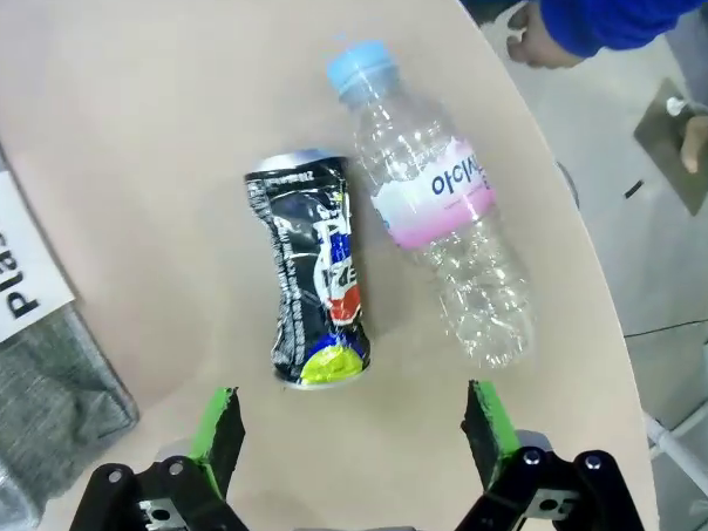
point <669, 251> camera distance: 111.0 cm
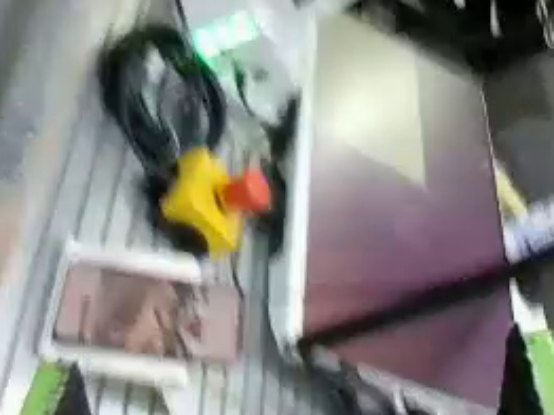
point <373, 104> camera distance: 109.1 cm
